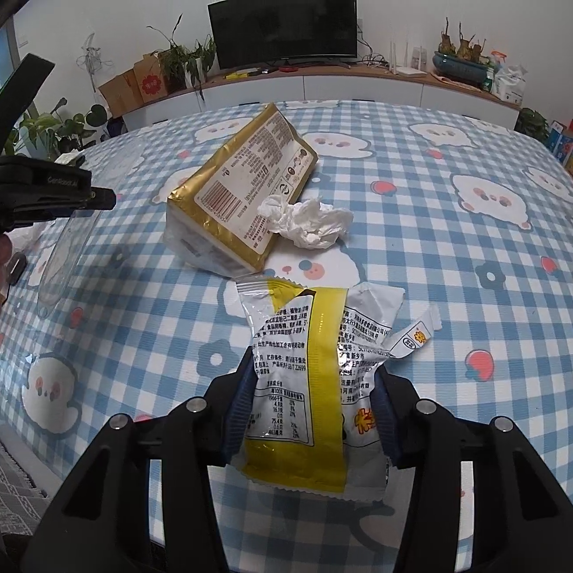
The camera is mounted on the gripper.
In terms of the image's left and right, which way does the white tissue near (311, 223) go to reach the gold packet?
Left
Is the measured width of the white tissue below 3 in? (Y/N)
Y
